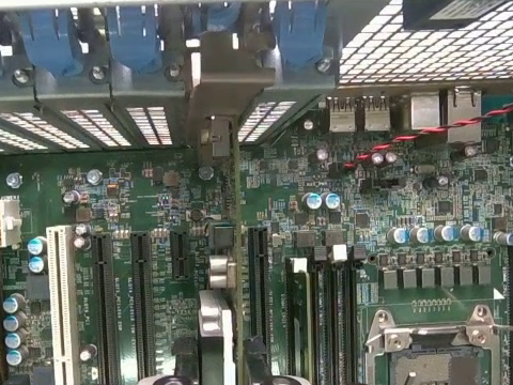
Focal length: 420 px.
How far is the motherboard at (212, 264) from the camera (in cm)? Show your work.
Physical span: about 27.5 cm
Edge pixels: (2, 254), (510, 279)
Span in pixels = sqrt((510 - 2)^2 + (279 - 254)^2) = 509 px
Depth = focal length * physical span / span in pixels = 420 * 27.5 / 509 = 22.7 cm
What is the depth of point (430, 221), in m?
0.23
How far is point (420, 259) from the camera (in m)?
0.23
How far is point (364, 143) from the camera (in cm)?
22.0
